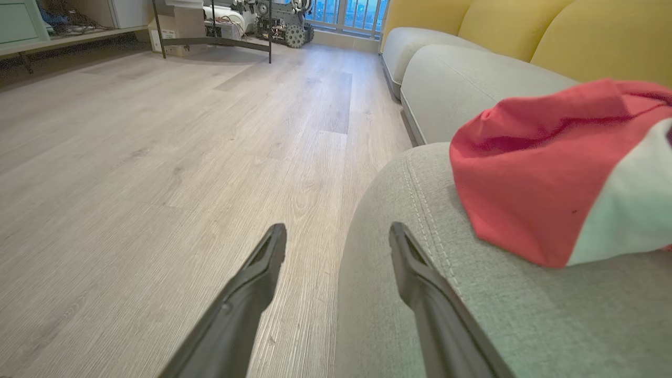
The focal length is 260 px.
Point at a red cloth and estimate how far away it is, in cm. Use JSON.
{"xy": [577, 124], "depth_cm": 13.8}
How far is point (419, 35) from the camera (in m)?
1.540
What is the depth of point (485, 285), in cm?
15.1
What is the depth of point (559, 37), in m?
1.129
